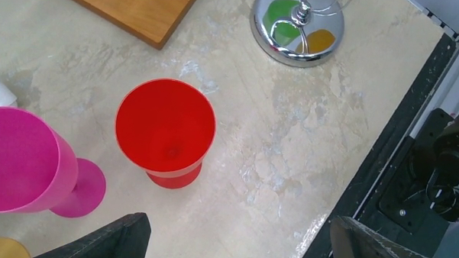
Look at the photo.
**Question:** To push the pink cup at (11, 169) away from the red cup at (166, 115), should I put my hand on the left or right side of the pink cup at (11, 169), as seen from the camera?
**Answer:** right

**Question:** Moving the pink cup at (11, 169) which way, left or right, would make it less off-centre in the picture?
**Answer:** right

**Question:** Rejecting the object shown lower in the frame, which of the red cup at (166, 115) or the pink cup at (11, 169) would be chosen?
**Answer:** the red cup

